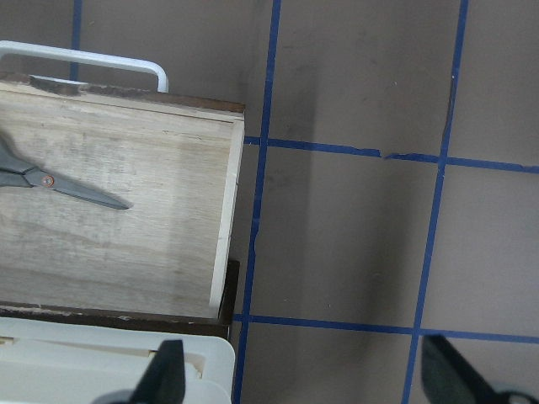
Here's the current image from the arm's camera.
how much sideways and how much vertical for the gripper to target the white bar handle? left by 0.250 m, up by 0.178 m
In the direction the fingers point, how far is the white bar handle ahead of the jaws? about 0.206 m
